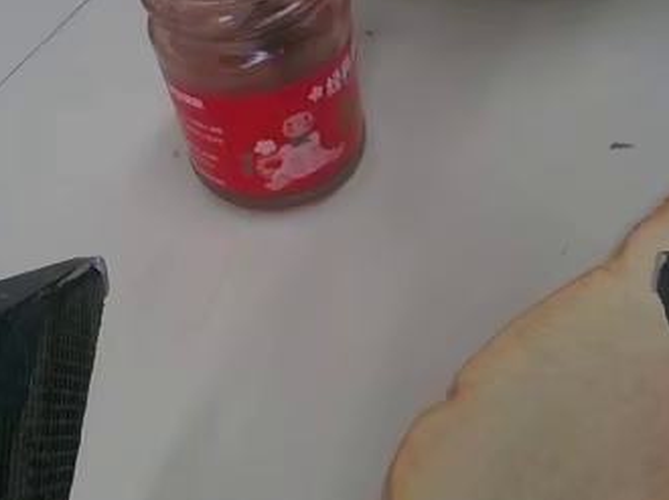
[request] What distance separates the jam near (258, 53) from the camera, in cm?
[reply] 20.2cm.
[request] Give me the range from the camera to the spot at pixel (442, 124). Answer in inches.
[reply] 10.5in.
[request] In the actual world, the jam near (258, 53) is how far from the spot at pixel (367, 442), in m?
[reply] 0.102m.
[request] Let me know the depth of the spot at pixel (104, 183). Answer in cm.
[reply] 26.8cm.
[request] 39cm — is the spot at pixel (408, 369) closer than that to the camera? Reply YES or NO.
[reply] YES.
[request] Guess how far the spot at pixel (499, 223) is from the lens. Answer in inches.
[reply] 9.5in.
